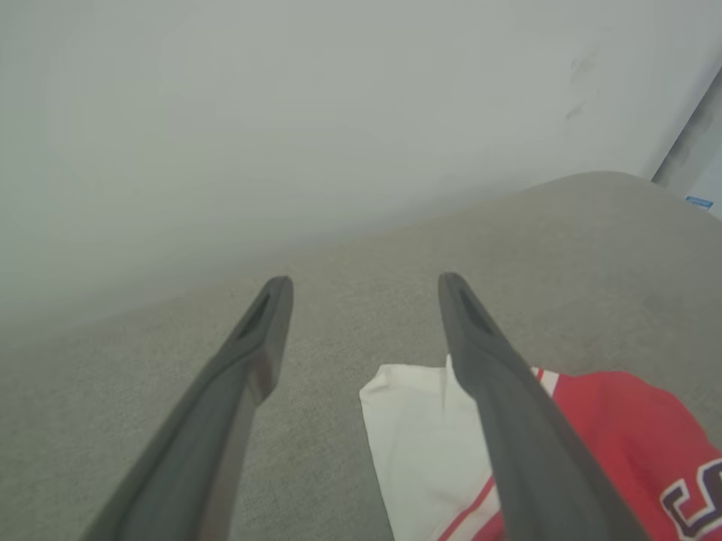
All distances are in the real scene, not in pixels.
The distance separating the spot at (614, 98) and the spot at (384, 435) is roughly 31.3 inches.
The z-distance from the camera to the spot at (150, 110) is 15.1 inches.
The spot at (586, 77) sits 24.1 inches from the camera.
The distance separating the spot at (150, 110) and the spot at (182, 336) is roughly 9.5 inches.
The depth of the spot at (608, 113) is 27.7 inches.
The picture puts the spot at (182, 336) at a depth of 12.6 inches.
